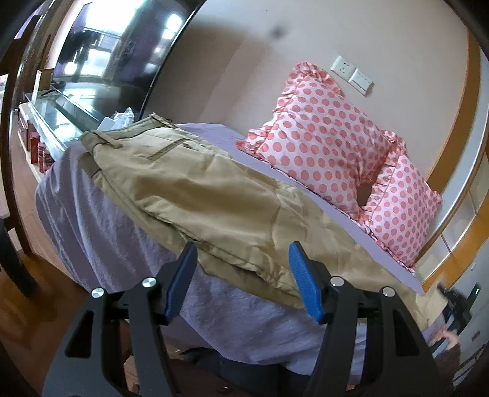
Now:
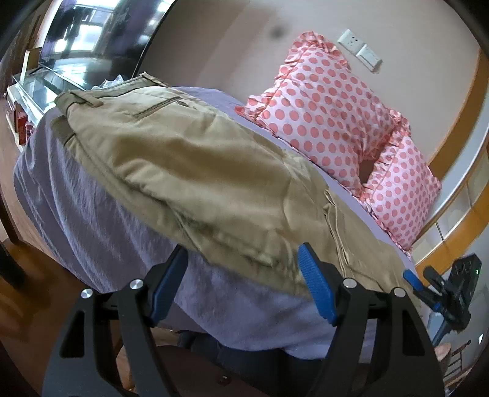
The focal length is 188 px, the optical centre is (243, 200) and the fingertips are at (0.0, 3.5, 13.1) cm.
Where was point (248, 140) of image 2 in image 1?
[241, 176]
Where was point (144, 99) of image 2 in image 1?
[155, 142]
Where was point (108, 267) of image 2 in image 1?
[122, 281]
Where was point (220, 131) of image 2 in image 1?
[218, 170]
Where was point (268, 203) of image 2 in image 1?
[257, 227]
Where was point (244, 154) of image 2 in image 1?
[237, 189]
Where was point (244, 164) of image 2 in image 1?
[237, 197]
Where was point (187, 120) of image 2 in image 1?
[191, 161]
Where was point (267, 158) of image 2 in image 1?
[258, 191]
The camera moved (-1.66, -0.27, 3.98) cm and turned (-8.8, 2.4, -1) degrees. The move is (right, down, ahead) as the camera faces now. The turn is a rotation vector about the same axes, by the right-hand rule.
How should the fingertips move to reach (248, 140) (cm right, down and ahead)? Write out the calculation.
Match in image 1: (241, 176)
Lens distortion: small
Corrected for the turn = (241, 176) rotated by (8.8, -2.4, 1) degrees = (234, 146)
Parallax in x = 234 - 248 = -14 px
Pixels from centre = 234 - 243 = -9 px
Depth = (focal length · move right - pixels from centre · move ahead) / parallax = (188 · (-1.66) - (-9) · 3.98) / (-14) = (-312.08 - (-35.82)) / (-14) = -276.26 / (-14) = 19.7 cm
Right of the camera ≈ 0.5 cm
Down from the camera ≈ -6.5 cm
Offset = (right, down, depth) - fingertips = (0.5, -6.5, 19.7) - (0.0, 3.5, 13.1) = (0.5, -10.0, 6.6) cm
If I closed now, would that point be between the fingertips? no
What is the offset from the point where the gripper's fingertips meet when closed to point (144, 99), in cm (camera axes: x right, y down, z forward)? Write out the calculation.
Match in image 1: (155, 142)
Lens distortion: too large to triangulate
Depth ≈ 15.5 cm
Right of the camera ≈ -10.3 cm
Down from the camera ≈ -10.4 cm
Offset = (right, down, depth) - fingertips = (-10.3, -10.4, 15.5) - (0.0, 3.5, 13.1) = (-10.3, -13.9, 2.4) cm
If I closed now, would that point be between the fingertips? no
